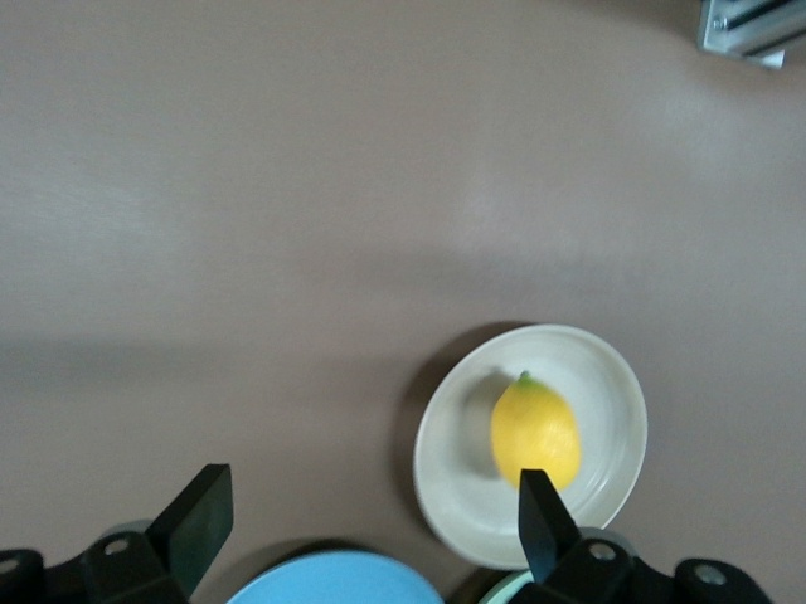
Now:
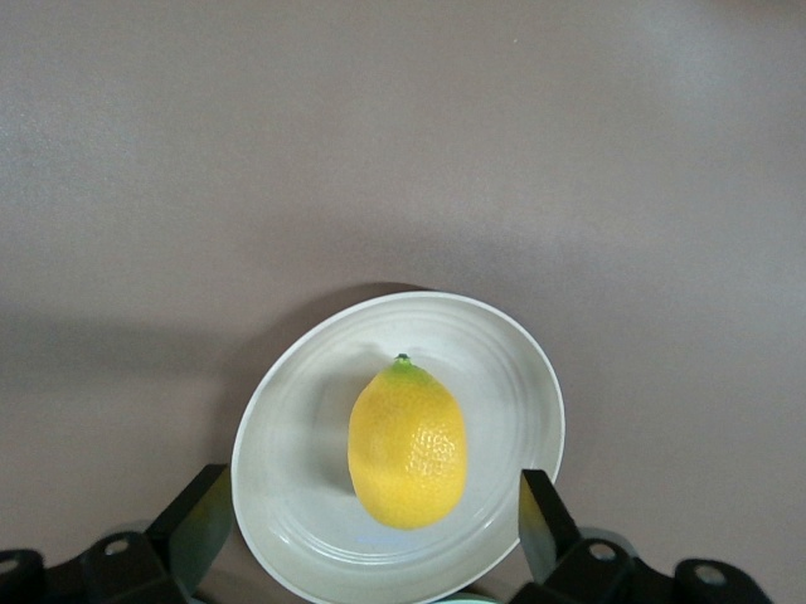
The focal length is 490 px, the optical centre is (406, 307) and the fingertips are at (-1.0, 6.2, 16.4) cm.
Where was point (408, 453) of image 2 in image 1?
[541, 440]
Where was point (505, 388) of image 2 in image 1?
[597, 391]
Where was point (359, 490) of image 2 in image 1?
[507, 469]
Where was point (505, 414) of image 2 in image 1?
[598, 410]
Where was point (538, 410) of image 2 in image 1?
[623, 406]
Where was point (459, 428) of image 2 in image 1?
[572, 421]
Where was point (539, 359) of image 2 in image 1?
[622, 368]
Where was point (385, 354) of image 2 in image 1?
[509, 372]
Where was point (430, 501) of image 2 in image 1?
[558, 473]
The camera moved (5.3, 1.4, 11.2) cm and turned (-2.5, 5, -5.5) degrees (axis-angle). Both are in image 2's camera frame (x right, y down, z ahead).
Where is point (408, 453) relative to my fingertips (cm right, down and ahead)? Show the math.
Same point in image 1: (541, 440)
Lens distortion: small
Without the rotation = (541, 440) rotated by (2.5, -5, 5.5) degrees = (483, 425)
Parallax in x = 483 - 408 = 75 px
Pixels from centre = 483 - 406 = 77 px
Depth = (focal length * move right - pixels from centre * move ahead) / parallax = (490 * 5.3 - 77 * 11.2) / 75 = (2597 - 862.4) / 75 = 1734.6 / 75 = 23.1 cm
Right of the camera = (x - centre x) * depth / focal length = (408 - 406) * 23.1 / 490 = 0.1 cm
Down from the camera = (y - centre y) * depth / focal length = (453 - 307) * 23.1 / 490 = 6.9 cm
Offset = (right, down, depth) - fingertips = (0.1, 6.9, 23.1) - (-1.0, 6.2, 16.4) = (1.1, 0.7, 6.7) cm
Between the fingers? no
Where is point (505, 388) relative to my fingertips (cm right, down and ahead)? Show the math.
Same point in image 1: (597, 391)
Lens distortion: small
Without the rotation = (597, 391) rotated by (2.5, -5, 5.5) degrees = (541, 382)
Parallax in x = 541 - 505 = 36 px
Pixels from centre = 541 - 406 = 135 px
Depth = (focal length * move right - pixels from centre * move ahead) / parallax = (490 * 5.3 - 135 * 11.2) / 36 = (2597 - 1512) / 36 = 1085 / 36 = 30.1 cm
Right of the camera = (x - centre x) * depth / focal length = (505 - 406) * 30.1 / 490 = 6.1 cm
Down from the camera = (y - centre y) * depth / focal length = (388 - 307) * 30.1 / 490 = 5.0 cm
Offset = (right, down, depth) - fingertips = (6.1, 5.0, 30.1) - (-1.0, 6.2, 16.4) = (7.1, -1.2, 13.7) cm
Between the fingers? no
